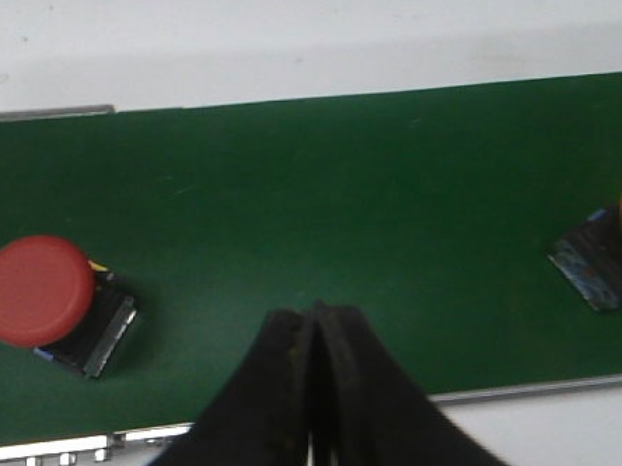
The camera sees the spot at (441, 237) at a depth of 12.4 inches.
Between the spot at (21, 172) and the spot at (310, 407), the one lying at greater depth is the spot at (21, 172).
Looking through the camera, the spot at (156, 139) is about 12.8 inches away.
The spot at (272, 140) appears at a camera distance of 12.9 inches.
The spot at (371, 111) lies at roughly 13.1 inches from the camera.
